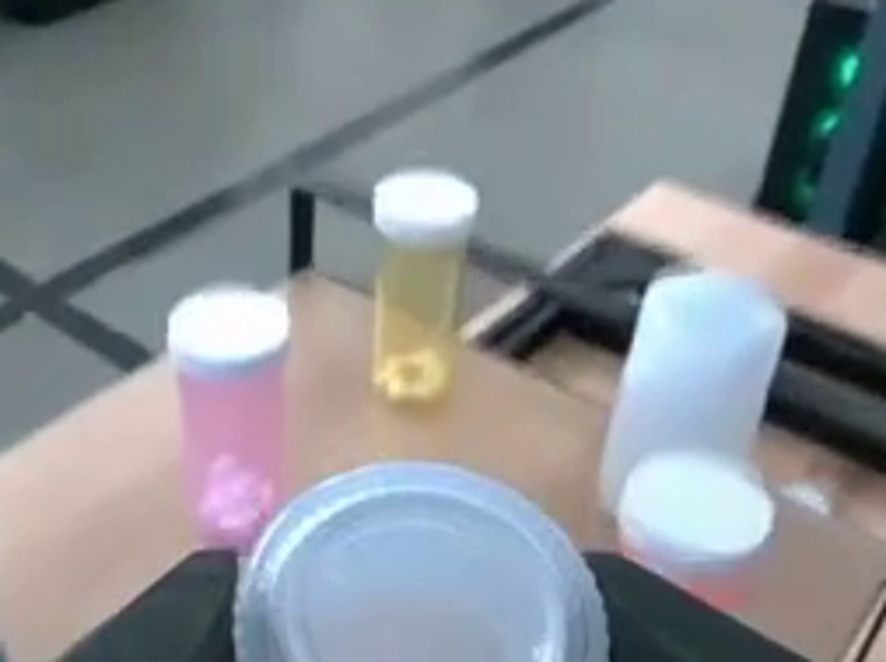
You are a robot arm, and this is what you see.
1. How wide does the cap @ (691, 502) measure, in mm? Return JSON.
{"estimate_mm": 27}
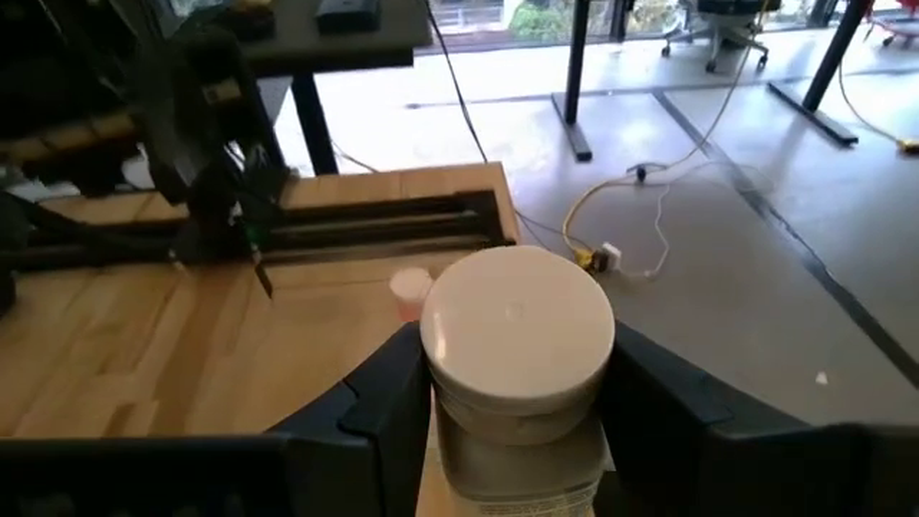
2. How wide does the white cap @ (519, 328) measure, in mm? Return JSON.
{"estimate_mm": 37}
